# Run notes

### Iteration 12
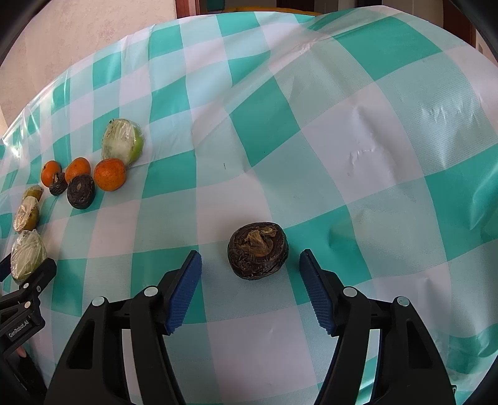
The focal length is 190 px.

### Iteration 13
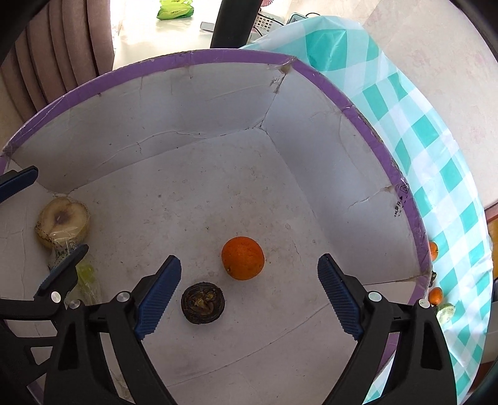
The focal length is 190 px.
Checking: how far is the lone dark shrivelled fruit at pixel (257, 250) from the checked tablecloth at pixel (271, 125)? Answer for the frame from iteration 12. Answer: I get 0.089 meters.
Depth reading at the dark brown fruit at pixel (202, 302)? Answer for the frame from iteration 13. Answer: 0.139 meters.
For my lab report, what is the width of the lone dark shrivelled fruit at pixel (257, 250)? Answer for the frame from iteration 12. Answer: Maybe 0.038 meters.
